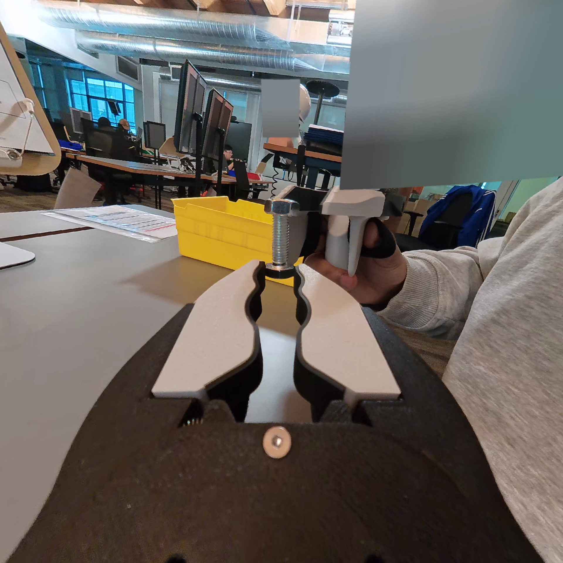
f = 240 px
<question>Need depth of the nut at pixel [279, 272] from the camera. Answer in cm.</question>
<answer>13.2</answer>
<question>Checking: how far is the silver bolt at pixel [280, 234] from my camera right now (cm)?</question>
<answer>12.7</answer>
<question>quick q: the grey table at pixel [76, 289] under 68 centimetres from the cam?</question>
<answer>yep</answer>
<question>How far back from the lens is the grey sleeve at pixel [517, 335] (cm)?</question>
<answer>19.0</answer>
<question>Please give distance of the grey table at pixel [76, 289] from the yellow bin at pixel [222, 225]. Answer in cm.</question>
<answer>21.6</answer>
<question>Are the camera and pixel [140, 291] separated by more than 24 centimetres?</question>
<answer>yep</answer>
